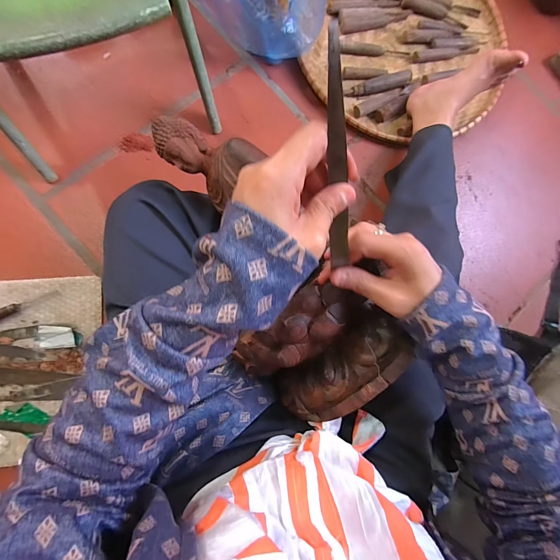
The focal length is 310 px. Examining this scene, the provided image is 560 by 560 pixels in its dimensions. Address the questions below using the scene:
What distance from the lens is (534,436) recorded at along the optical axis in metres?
0.264

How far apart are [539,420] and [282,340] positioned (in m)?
0.231

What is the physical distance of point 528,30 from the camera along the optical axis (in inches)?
29.12

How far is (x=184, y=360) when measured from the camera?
0.196 meters

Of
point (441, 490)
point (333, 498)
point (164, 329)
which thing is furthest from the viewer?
point (441, 490)

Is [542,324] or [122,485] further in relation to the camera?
[542,324]

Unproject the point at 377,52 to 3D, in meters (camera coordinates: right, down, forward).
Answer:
(0.209, -0.489, 0.676)

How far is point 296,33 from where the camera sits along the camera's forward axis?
0.574 metres

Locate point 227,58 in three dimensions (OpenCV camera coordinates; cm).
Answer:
(-11.2, -47.6, 67.6)

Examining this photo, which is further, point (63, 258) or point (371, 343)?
point (63, 258)

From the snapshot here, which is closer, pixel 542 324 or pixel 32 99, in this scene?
pixel 32 99

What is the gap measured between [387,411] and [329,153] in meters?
0.301

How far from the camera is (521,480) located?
0.883ft

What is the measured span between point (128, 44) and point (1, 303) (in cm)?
54.0

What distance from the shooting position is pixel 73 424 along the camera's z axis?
0.680 feet

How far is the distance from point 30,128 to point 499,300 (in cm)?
97.0

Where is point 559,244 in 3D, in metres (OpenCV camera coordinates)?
(0.607, -0.078, 0.681)

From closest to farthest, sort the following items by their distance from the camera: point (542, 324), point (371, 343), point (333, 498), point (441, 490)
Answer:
point (333, 498), point (371, 343), point (441, 490), point (542, 324)

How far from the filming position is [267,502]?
25.3cm

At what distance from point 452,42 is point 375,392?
80.6 centimetres

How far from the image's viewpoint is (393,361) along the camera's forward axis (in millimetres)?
299

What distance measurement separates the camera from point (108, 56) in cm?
61.2

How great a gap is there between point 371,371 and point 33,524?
0.267 metres
